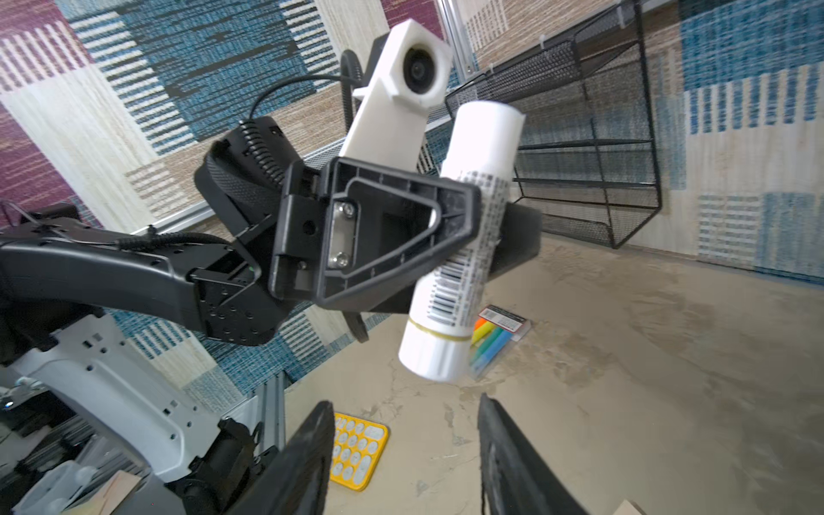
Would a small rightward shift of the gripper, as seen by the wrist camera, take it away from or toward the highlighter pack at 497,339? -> toward
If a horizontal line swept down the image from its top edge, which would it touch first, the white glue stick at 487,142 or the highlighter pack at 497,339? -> the white glue stick
